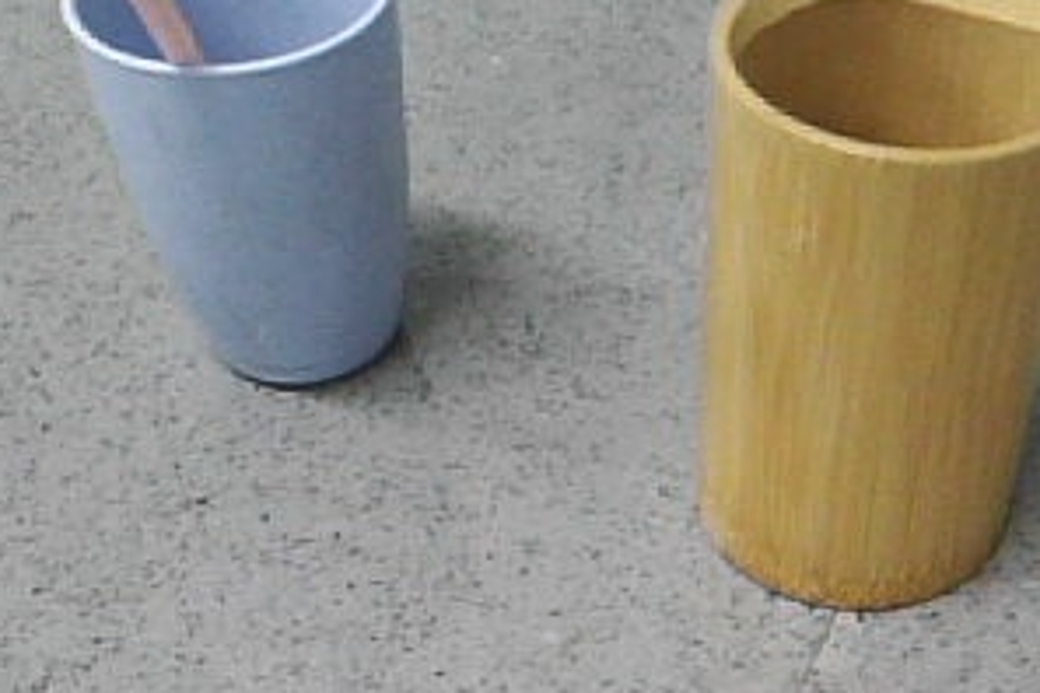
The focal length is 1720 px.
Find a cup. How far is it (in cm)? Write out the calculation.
Position in the image: (253, 134)
Edge pixels: (119, 158), (405, 132)
Span in the image = √((405 − 119)² + (158 − 132)²) = 287 px
True span ≈ 6.9 cm
Depth = focal length × true span ÷ span in the image = 1720 × 6.9 ÷ 287 = 41.4 cm
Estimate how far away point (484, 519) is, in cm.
44.7
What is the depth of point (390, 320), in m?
0.48
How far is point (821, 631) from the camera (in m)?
0.42
